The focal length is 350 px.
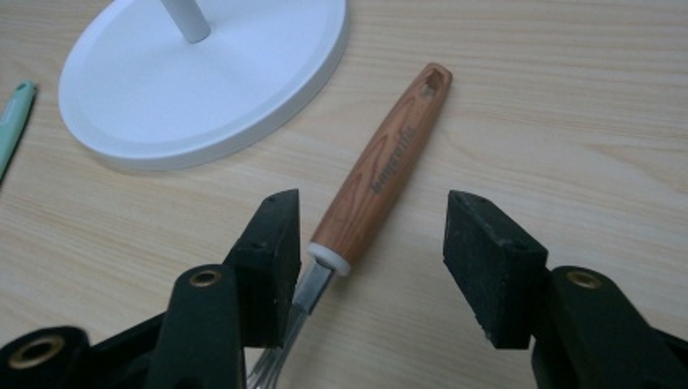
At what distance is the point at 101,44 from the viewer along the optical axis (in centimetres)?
26.0

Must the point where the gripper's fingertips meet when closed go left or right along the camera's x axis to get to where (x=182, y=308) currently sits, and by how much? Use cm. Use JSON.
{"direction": "left", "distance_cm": 3.6}

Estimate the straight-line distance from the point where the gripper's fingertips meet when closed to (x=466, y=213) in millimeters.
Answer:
32

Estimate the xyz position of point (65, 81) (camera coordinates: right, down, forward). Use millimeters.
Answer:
(-195, -79, 246)

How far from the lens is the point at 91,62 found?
0.252 meters

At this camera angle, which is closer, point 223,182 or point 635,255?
point 635,255

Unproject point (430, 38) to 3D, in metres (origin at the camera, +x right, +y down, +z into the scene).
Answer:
(0.053, -0.095, 0.213)

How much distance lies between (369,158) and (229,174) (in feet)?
0.274

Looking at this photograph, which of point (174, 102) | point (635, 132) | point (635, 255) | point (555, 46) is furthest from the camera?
point (174, 102)

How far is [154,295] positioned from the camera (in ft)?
0.557

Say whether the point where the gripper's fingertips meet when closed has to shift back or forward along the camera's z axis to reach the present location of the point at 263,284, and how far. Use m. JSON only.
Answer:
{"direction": "back", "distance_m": 0.040}

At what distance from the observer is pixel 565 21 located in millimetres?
199

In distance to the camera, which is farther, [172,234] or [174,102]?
[174,102]

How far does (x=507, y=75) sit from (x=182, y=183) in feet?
0.618

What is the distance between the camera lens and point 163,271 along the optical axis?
0.175 metres

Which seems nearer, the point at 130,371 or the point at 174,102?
the point at 130,371

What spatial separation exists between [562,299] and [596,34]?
193 millimetres

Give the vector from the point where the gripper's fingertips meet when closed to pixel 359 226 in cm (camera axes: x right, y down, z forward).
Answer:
(-0.2, 0.7, 3.3)

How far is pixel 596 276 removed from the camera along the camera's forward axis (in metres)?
0.069

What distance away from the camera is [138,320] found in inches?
6.52

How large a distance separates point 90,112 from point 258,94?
0.118 metres

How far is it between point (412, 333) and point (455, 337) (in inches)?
0.64

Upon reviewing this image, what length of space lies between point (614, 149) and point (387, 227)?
10.9 centimetres

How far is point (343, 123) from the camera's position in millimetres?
196

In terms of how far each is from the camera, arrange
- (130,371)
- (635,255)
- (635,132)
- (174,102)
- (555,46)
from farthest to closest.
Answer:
(174,102) > (555,46) > (635,132) > (635,255) > (130,371)

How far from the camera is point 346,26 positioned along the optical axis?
0.220 m

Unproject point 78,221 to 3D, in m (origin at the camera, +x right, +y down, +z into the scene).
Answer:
(-0.152, 0.016, 0.201)
